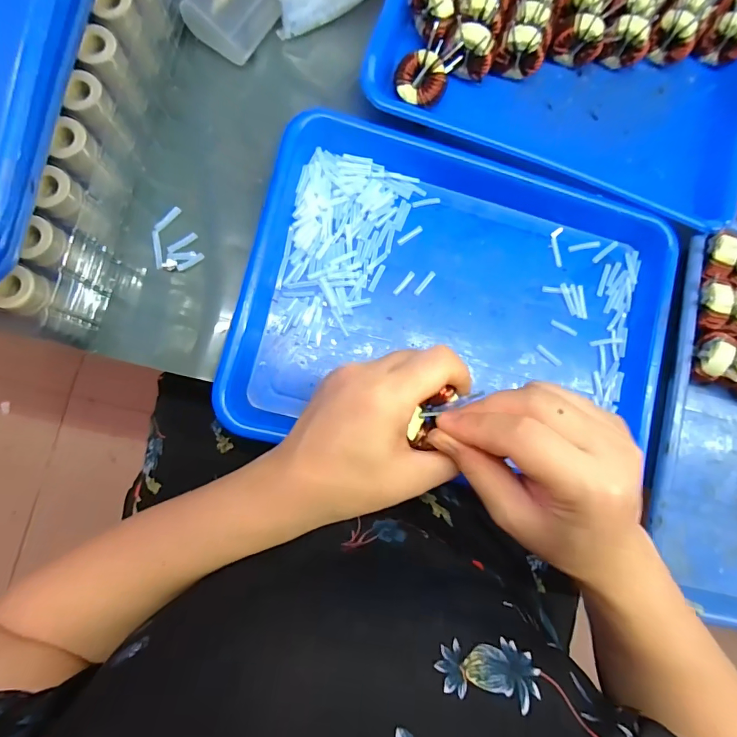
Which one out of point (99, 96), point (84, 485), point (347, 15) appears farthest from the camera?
point (84, 485)

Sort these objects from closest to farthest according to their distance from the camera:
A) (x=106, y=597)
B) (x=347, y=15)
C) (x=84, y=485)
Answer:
1. (x=106, y=597)
2. (x=347, y=15)
3. (x=84, y=485)

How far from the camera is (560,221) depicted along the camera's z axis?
36.0cm

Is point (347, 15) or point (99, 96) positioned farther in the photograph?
point (347, 15)

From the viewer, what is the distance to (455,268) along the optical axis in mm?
346

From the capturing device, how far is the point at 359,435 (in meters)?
0.216

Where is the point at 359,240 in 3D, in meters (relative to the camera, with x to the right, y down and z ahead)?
(-0.007, -0.102, 0.332)

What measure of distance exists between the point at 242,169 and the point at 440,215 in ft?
0.535

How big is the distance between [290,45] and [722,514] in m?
0.542

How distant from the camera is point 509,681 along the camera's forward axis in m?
0.201

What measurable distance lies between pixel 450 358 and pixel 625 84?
35.4cm

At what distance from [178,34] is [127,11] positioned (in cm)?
4.5

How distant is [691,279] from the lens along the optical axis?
0.348 metres

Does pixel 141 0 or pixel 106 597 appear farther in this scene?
pixel 141 0

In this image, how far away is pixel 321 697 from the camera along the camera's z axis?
17.2 centimetres

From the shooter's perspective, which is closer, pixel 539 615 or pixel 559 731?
pixel 559 731

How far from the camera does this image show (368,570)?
0.820 feet

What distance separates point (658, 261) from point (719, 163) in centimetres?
10.9

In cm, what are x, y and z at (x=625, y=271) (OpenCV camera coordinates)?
(22.3, -8.5, 36.2)

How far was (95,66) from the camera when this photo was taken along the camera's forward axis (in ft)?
0.873

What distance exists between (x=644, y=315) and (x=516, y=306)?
0.351 feet

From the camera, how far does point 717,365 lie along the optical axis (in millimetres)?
335

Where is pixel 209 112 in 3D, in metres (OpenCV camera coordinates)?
(-0.129, -0.207, 0.334)
